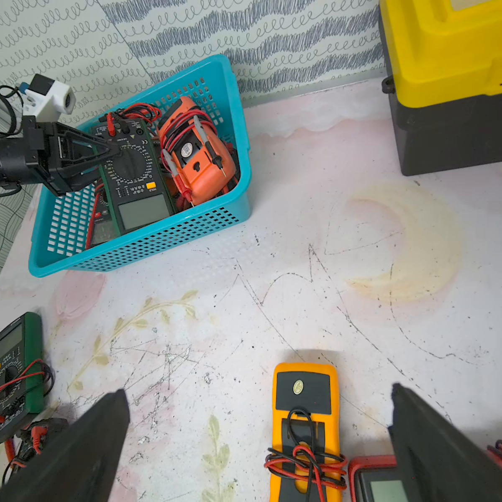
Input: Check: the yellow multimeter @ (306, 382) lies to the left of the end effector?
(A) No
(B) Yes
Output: (A) No
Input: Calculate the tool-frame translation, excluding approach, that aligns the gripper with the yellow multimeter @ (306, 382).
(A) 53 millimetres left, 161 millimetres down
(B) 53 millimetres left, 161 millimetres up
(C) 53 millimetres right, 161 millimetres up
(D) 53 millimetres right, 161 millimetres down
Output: (D) 53 millimetres right, 161 millimetres down
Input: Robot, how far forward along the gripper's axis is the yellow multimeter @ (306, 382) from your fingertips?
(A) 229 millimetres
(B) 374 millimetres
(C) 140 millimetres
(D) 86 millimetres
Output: (C) 140 millimetres
